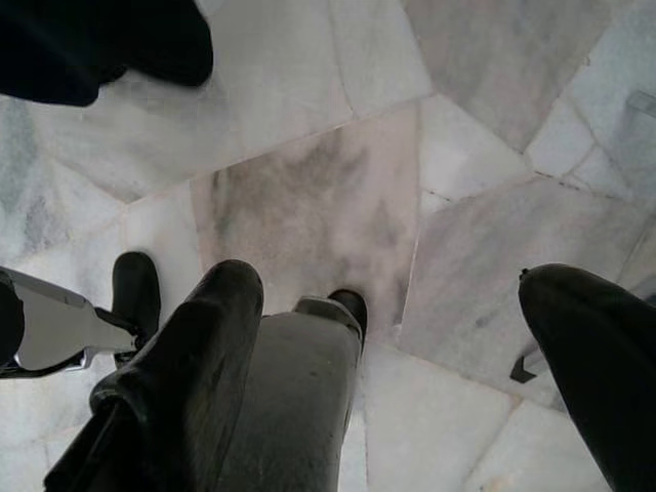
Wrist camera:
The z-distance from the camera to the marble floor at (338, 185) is 622 millimeters.
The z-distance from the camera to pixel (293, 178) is 628 millimeters.
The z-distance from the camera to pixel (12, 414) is 658 millimeters.
